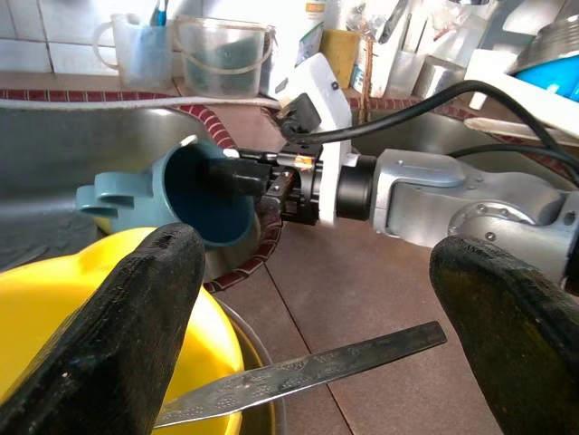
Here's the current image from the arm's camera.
Q1. What depth would a depth sensor at the camera report for the point at (137, 35)? Answer in a sentence.
A1. The distance from the camera to the point at (137, 35) is 0.436 m.

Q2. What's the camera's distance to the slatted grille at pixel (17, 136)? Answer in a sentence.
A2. The camera can't see the slatted grille from here.

Q3. The point at (487, 393) and the knife at pixel (308, 367): distance? Answer in a sentence.
A3. Measured in 3D, the distance from the point at (487, 393) to the knife at pixel (308, 367) is 0.060 m.

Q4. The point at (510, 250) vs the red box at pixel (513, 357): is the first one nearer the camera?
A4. I'd need a view that shows the red box, and this one doesn't.

Q5. how far away is the point at (465, 291) from the camera in this shot
Answer in a sentence.
A5. From the lens, the point at (465, 291) is about 0.085 m away.

